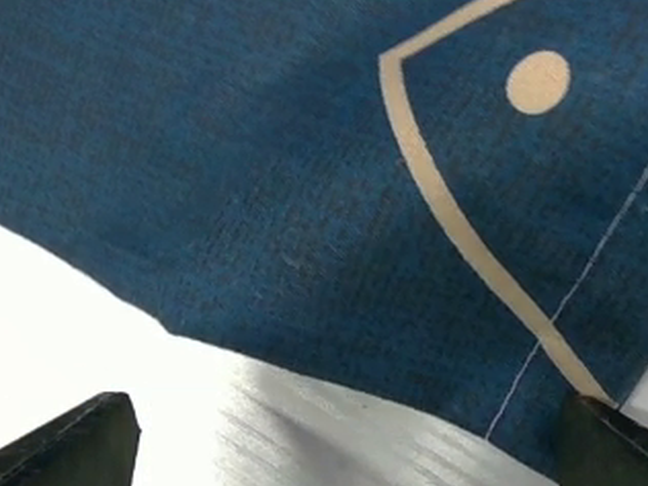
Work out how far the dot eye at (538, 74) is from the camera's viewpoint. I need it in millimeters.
I'd estimate 147 millimeters.

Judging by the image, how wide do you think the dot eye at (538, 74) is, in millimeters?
Just about 11 millimeters.

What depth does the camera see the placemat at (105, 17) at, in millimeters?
About 178 millimeters from the camera.

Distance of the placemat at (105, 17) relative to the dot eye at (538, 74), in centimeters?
approx 9.6 centimeters

